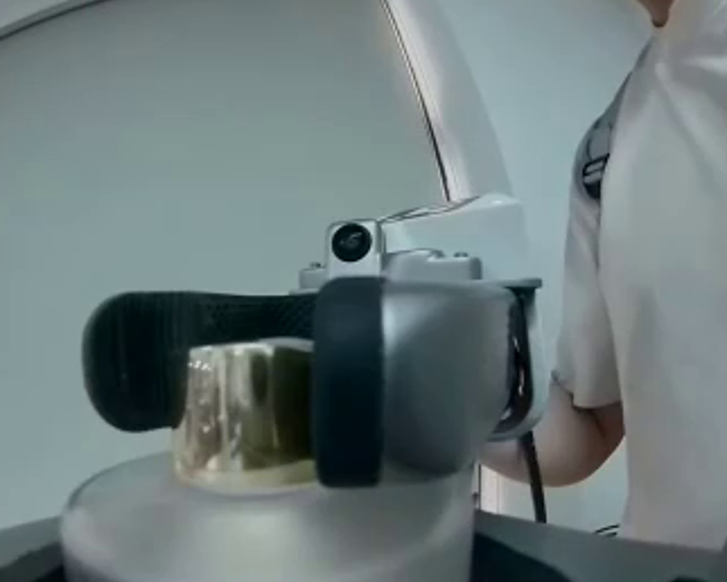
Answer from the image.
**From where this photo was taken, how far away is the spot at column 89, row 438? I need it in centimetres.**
61.5

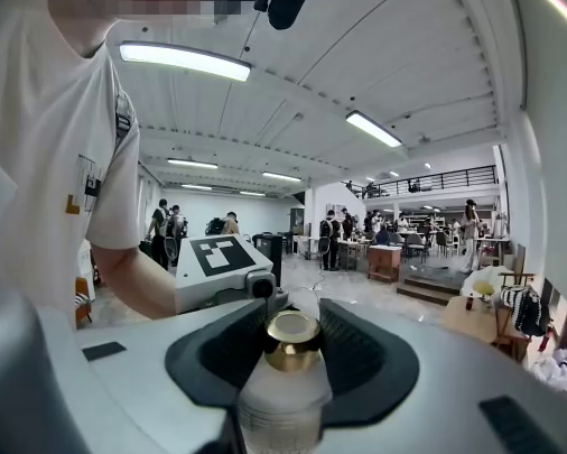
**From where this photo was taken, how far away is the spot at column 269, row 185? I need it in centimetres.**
538.6

